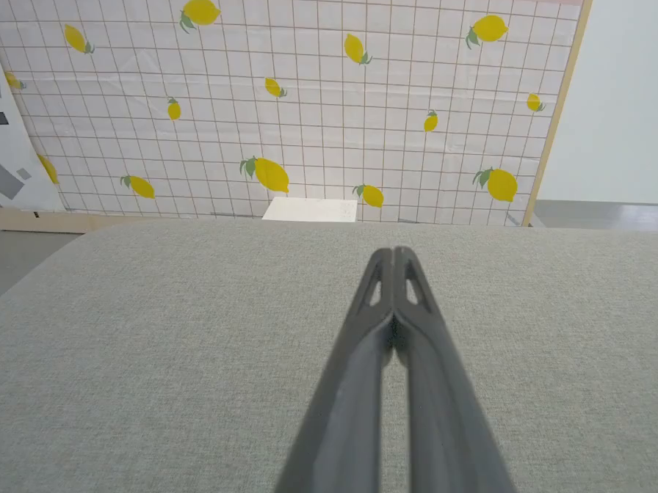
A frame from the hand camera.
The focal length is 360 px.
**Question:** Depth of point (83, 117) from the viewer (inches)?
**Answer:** 36.9 inches

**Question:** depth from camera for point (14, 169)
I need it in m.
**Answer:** 1.040 metres

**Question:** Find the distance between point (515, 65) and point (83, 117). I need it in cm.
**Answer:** 103.6 centimetres

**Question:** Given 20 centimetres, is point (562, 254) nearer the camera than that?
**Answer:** no

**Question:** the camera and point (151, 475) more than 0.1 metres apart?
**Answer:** yes

